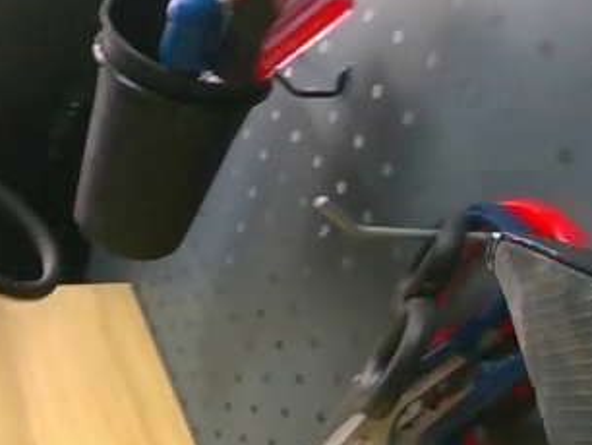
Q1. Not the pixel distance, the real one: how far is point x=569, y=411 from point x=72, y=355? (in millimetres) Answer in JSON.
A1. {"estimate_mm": 503}

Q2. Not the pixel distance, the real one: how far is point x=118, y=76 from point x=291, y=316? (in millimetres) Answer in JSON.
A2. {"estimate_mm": 176}

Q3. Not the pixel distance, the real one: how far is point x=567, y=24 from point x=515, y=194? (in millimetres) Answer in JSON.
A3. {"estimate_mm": 60}

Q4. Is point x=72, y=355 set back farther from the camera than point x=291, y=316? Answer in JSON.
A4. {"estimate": true}

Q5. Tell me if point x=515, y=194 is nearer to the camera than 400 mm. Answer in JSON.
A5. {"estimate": true}

